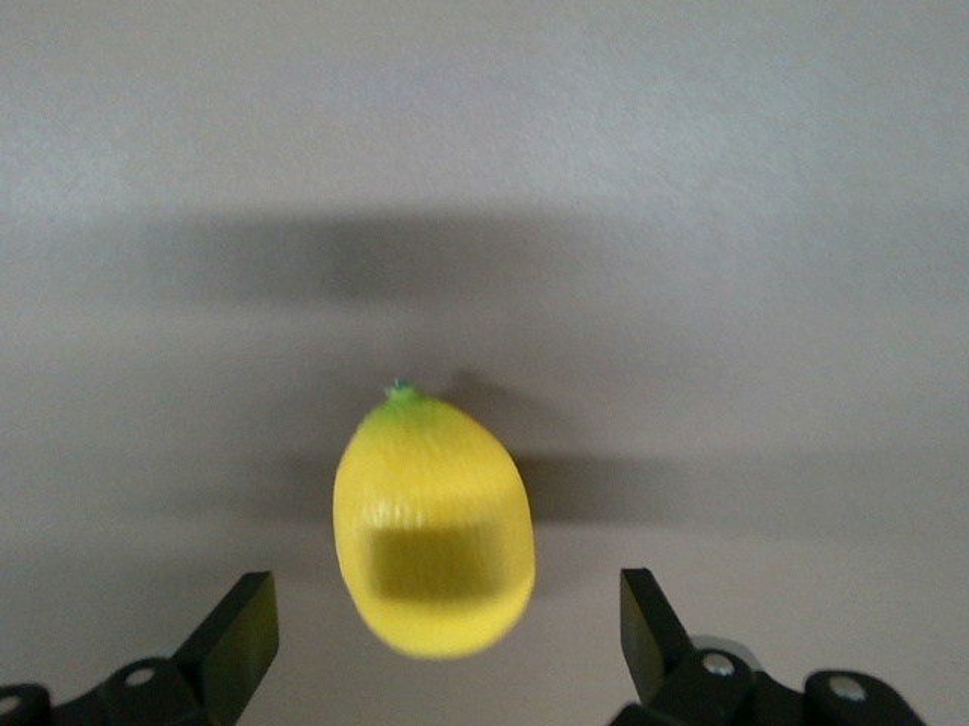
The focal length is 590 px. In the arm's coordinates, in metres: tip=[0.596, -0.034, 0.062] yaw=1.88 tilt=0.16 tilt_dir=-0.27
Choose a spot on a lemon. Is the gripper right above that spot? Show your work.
Lemon: pixel (435, 527)
Spot straight below the gripper: (449, 577)
Error right in the picture ≈ -0.004 m
Error up in the picture ≈ 0.015 m
Picture right, in the arm's axes = (cos(yaw), sin(yaw)) = (cos(1.88), sin(1.88)) = (-0.304, 0.953)
Picture up, in the arm's axes = (-sin(yaw), cos(yaw)) = (-0.953, -0.304)
Move = error right × picture right + error up × picture up = -0.004 × (-0.304, 0.953) + 0.015 × (-0.953, -0.304) = (-0.013, -0.008) m
New position = tip + move = (0.596, -0.034) + (-0.013, -0.008) = (0.583, -0.042) m
Length of the move = √((-0.013)² + (-0.008)²) = 0.015 m
Lined up (within 0.02 m)? 0.015 < 0.02, so yes
